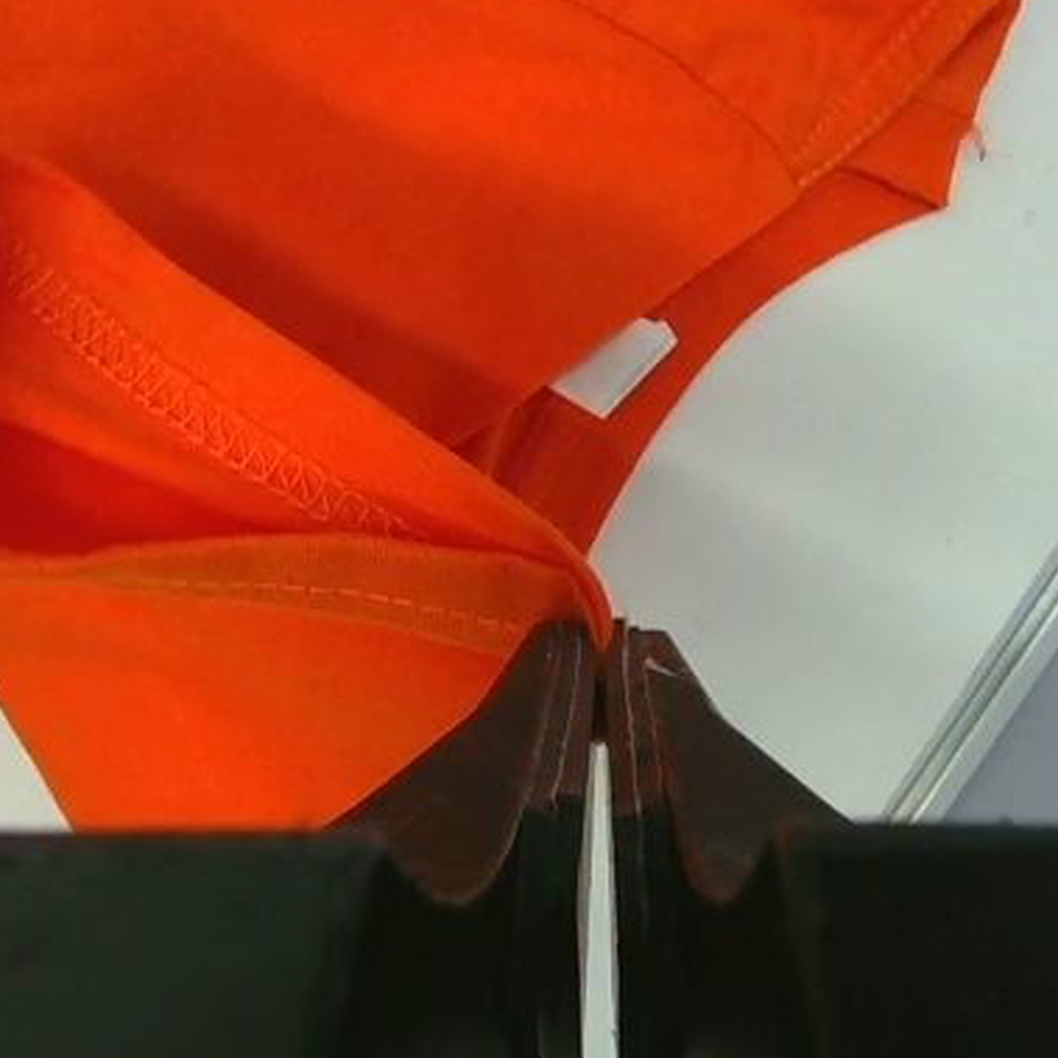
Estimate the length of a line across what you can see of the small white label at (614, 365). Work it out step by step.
True size ≈ 2.8 cm
Endpoints: (576, 404), (659, 321)
Size in pixels = √((659 − 576)² + (404 − 321)²) = 117 px
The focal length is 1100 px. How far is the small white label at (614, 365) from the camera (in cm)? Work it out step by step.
Depth = focal length × true size / size in pixels = 1100 × 2.8 / 117 = 26.3 cm
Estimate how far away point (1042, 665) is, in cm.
34.0
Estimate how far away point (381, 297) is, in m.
0.25
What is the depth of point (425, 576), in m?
0.16
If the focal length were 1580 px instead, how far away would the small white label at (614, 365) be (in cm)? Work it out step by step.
Depth = focal length × true size / size in pixels = 1580 × 2.8 / 117 = 37.8 cm
